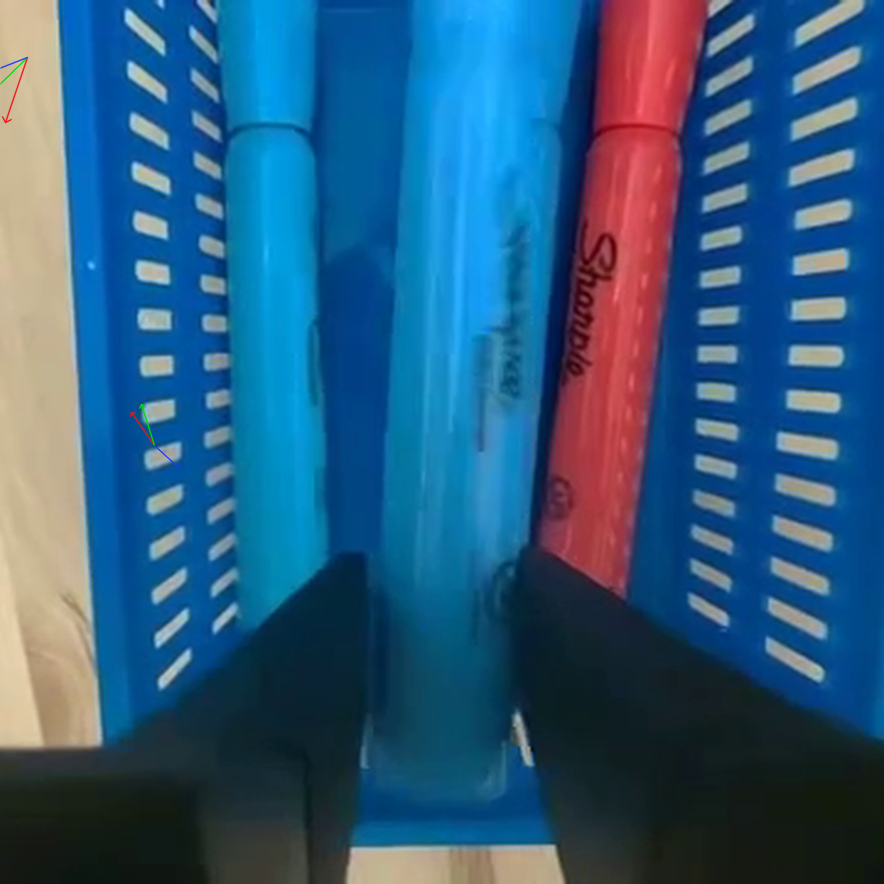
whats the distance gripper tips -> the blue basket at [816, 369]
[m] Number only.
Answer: 0.07
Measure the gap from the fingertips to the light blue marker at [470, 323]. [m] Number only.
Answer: 0.04
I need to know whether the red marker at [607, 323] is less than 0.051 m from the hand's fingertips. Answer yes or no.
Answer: no
